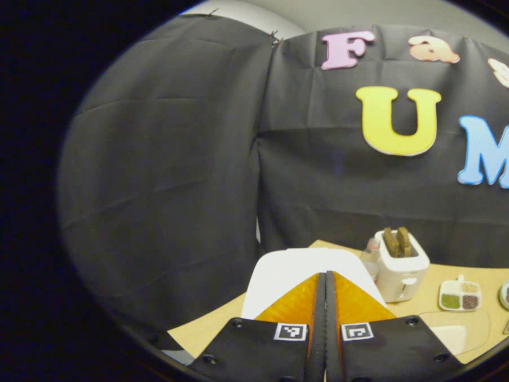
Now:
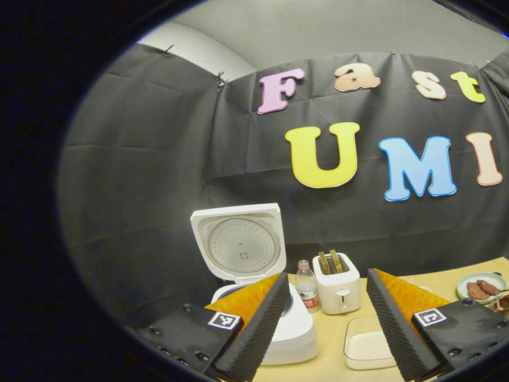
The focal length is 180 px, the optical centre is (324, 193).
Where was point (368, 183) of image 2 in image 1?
[442, 159]
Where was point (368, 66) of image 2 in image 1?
[444, 42]
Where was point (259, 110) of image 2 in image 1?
[323, 66]
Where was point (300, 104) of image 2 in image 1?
[371, 64]
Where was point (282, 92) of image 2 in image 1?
[350, 51]
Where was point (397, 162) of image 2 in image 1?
[475, 143]
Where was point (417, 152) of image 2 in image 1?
[495, 137]
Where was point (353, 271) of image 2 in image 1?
[422, 257]
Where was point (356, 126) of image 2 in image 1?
[438, 96]
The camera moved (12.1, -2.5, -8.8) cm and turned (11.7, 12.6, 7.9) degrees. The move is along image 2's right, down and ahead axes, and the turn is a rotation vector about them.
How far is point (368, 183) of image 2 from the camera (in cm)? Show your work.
In image 1: (442, 159)
Lens distortion: too large to triangulate
Depth by eye ≈ 80.1 cm
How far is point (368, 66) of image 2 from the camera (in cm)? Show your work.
In image 1: (444, 42)
Lens distortion: too large to triangulate
Depth by eye ≈ 76.7 cm
